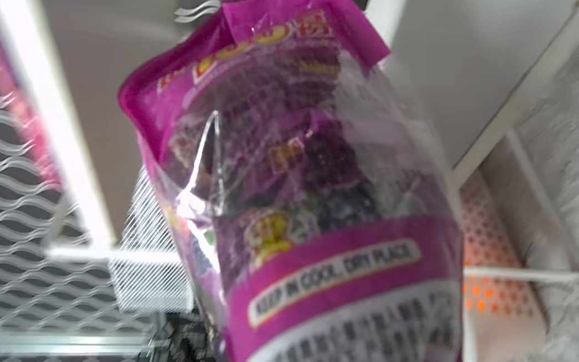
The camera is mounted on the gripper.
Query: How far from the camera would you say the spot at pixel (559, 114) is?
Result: 294 mm
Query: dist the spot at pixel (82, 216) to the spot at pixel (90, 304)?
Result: 790 mm
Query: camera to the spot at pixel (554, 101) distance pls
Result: 300 mm
